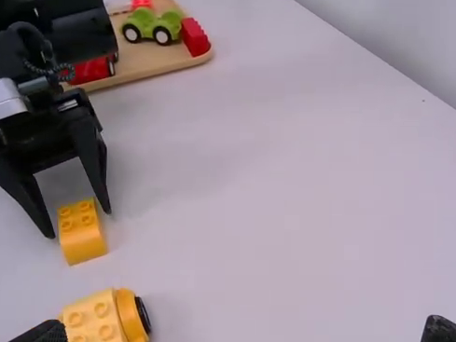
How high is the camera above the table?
The camera is at 252mm.
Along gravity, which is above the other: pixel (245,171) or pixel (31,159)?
It's pixel (31,159).
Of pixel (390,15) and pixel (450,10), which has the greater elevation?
Pixel (450,10) is higher.
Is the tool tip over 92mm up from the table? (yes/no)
Yes
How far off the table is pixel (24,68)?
Its height is 134mm.
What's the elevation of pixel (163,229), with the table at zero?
Its height is 0mm.
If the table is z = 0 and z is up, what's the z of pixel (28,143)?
It's 72mm up.
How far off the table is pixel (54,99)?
Its height is 93mm.
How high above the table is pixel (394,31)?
It's 27mm up.
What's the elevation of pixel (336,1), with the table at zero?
It's 23mm up.
